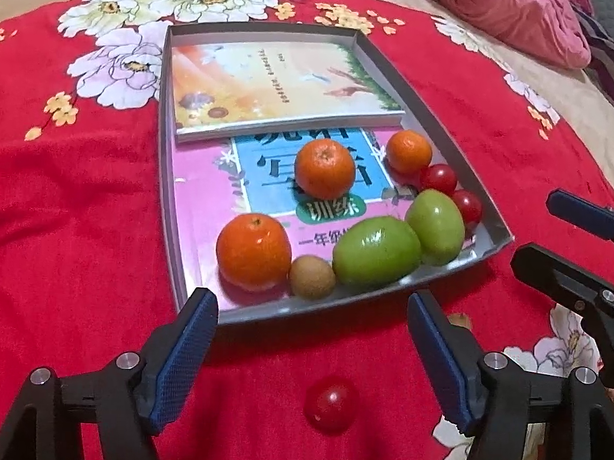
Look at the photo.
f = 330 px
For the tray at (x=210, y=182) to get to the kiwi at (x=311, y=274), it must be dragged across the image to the right.
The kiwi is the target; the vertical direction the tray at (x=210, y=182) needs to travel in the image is down.
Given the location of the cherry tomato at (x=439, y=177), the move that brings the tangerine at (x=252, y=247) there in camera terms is 0.126 meters right, 0.043 meters up and 0.082 meters forward.
